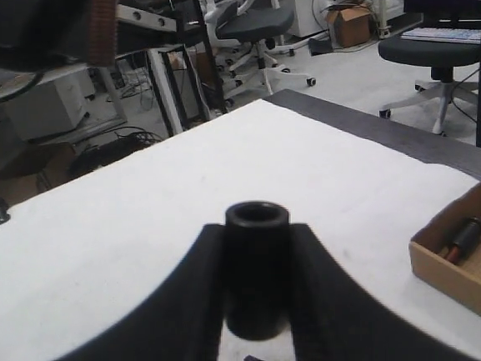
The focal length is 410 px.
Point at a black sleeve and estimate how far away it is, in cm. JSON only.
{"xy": [257, 294], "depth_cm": 10.6}
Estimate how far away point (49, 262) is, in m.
0.541
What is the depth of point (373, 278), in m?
0.409
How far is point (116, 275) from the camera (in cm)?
49.1
